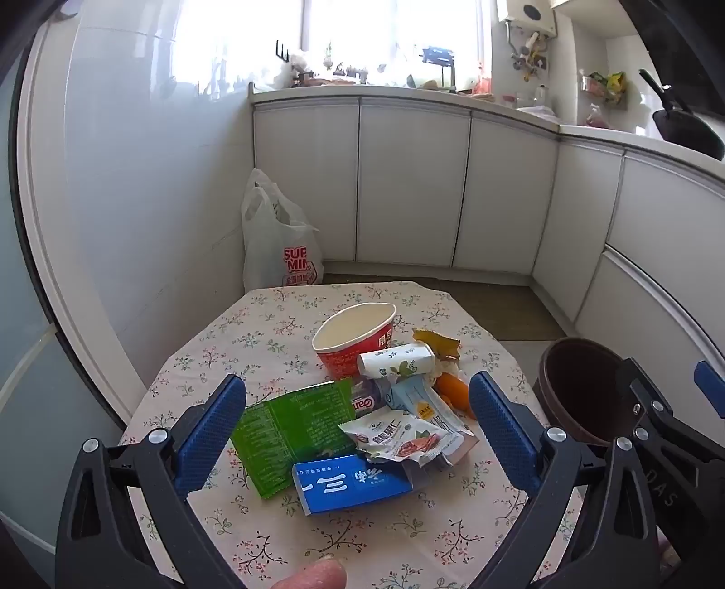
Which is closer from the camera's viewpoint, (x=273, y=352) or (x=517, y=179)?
(x=273, y=352)

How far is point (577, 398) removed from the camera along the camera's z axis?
1.478 feet

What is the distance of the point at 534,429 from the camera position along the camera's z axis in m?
0.068

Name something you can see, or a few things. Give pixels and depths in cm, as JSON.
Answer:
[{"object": "white roll-shaped pack", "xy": [397, 365], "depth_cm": 31.5}, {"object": "white shopping bag", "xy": [277, 240], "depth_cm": 89.7}, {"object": "snack packet", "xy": [408, 437], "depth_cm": 26.4}, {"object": "green wrapper", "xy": [290, 431], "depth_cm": 26.6}, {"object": "blue box", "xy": [351, 485], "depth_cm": 22.5}, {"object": "red paper bowl", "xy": [356, 342], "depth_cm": 34.9}]

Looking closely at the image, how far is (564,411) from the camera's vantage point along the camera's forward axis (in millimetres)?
292

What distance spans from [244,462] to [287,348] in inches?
9.21

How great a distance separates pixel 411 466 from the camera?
0.245 meters

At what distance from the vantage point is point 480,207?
38.98 inches

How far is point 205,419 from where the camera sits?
0.252ft

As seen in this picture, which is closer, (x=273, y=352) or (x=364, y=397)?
(x=364, y=397)

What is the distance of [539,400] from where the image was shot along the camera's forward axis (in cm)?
36.1

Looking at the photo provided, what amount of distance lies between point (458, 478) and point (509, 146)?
1094 millimetres

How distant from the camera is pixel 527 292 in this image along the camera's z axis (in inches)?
45.58

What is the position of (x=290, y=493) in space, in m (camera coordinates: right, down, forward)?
(-0.074, 0.216, 0.250)

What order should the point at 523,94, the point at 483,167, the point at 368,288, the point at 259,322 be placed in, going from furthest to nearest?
the point at 523,94 → the point at 483,167 → the point at 368,288 → the point at 259,322

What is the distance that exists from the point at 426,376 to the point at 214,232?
2.393 ft

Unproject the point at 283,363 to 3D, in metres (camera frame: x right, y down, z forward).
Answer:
(-0.118, 0.102, 0.430)

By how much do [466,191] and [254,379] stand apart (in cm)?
97.5
